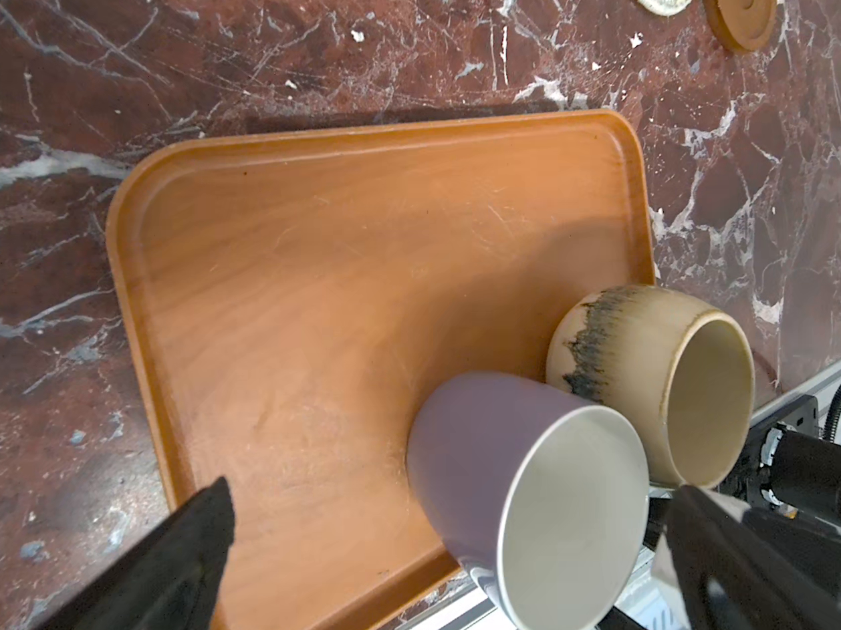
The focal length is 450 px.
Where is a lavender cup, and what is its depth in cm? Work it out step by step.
Pixel: (476, 452)
Opposite edges: (406, 461), (640, 549)
Apparent size = sqrt((640 - 406)^2 + (549 - 461)^2) = 250 px
Actual size: about 11.3 cm
Distance from the camera = focal length * actual size / apparent size = 450 * 11.3 / 250 = 20.3 cm
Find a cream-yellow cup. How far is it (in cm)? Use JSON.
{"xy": [628, 342], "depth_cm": 22.3}
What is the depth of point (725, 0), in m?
0.376
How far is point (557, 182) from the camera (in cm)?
29.0
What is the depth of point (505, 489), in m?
0.164
